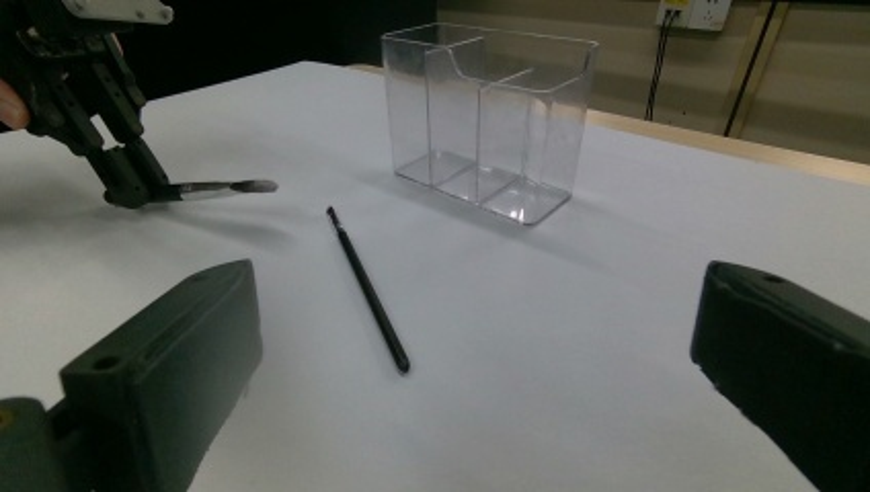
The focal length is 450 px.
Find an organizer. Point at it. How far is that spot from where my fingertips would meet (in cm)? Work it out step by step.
Where the fingertips would meet: at (469, 271), depth ≈ 11.2 cm
Organizer: at (487, 87), depth ≈ 25.0 cm
Ahead = object depth - fingertip depth = 25.0 - 11.2 = 13.8 cm
Right of the fingertips ≈ 2.1 cm
Down from the fingertips ≈ -9.5 cm
Straight-line distance = √(ahead² + right² + down²) = √(13.8² + 2.1² + (-9.5)²) = 16.9 cm
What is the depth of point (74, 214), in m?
0.312
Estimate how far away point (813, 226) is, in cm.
27.2
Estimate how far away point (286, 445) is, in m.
0.167
